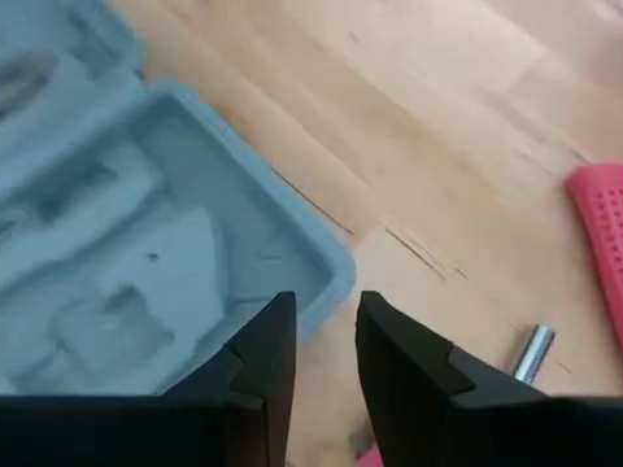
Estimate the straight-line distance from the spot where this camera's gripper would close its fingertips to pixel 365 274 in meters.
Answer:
0.07

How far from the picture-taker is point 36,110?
0.17m

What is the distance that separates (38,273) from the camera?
0.15 m

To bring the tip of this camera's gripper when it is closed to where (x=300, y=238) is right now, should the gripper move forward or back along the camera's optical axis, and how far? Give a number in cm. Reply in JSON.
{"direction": "forward", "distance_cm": 5.7}

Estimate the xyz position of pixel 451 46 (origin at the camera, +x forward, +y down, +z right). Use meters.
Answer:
(0.225, -0.098, 0.073)

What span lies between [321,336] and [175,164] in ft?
0.30

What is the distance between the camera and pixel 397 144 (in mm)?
203

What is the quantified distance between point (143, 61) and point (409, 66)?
13.3 centimetres

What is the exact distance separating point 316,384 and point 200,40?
172 mm

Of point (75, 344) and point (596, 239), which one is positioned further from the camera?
point (596, 239)

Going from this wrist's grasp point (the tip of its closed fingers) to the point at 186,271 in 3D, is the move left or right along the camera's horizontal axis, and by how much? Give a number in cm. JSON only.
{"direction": "left", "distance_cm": 5.2}

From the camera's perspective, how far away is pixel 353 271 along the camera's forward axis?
16.1cm

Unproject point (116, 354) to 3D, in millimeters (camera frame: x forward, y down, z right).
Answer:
(150, 45, -72)

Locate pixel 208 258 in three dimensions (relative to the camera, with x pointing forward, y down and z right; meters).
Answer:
(0.163, 0.010, -0.041)

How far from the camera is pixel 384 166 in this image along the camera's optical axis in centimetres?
19.8

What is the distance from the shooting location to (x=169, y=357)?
152mm

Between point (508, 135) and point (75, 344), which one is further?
point (508, 135)

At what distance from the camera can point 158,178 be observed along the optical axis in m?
0.17

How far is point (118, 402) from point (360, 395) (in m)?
0.14

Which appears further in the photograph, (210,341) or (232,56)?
(232,56)

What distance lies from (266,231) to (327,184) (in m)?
0.04

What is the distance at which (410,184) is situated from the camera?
7.75 inches

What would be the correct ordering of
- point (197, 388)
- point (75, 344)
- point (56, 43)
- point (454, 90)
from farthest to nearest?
1. point (454, 90)
2. point (56, 43)
3. point (75, 344)
4. point (197, 388)

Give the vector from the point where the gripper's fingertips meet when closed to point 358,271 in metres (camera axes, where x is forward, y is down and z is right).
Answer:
(0.071, -0.003, 0.017)

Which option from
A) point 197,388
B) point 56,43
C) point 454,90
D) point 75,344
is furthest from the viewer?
point 454,90

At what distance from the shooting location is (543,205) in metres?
0.20

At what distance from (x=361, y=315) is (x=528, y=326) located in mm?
120
